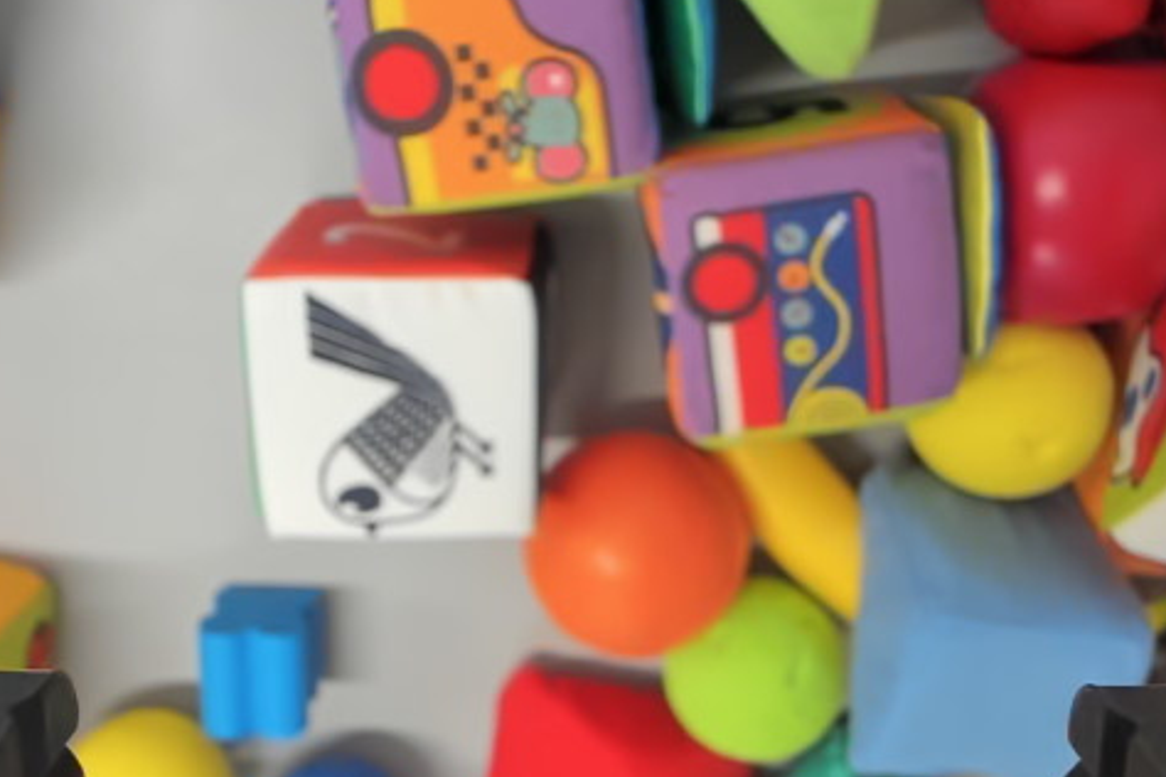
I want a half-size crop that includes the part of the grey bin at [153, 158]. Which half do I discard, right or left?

right

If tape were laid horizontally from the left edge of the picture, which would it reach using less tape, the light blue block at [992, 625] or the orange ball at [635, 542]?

the orange ball

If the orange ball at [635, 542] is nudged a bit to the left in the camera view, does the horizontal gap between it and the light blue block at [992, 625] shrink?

no

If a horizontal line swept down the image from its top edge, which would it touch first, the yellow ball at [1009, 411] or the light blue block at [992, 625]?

the yellow ball

